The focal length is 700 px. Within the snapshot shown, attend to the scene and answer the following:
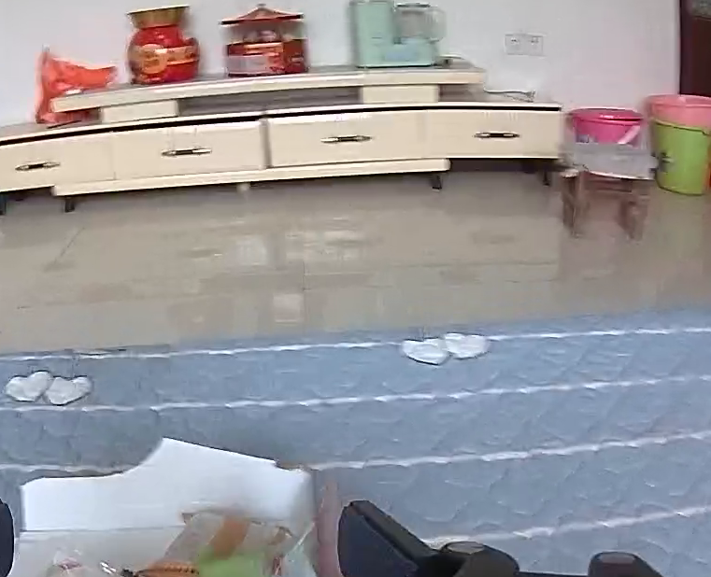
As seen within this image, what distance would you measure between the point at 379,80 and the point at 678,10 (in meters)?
1.694

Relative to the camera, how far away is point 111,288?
204.7 cm

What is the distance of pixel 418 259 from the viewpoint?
2248 millimetres

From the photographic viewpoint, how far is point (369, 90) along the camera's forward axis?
286.2 centimetres

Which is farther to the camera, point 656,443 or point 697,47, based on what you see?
point 697,47

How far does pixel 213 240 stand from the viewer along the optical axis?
2.396m

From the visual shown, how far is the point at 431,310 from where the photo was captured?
1938mm

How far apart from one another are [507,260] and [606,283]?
1.096 ft

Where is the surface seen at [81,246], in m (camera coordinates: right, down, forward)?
(-0.950, -0.157, 2.363)

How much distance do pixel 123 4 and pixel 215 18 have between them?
38.9 cm

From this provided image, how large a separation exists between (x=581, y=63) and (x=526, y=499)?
3143 millimetres

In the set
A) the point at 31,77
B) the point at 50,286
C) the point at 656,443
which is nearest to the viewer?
the point at 656,443

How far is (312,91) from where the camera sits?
2.907 meters

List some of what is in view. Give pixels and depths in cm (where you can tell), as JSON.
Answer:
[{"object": "cream TV cabinet", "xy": [262, 137], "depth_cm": 277.2}, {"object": "blue quilted cover", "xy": [589, 427]}]

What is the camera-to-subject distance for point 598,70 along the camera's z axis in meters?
3.153

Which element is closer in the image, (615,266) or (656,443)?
(656,443)

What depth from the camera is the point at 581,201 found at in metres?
2.524

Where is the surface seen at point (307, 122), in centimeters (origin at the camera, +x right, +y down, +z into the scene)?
(-17.3, -66.2, 279.2)
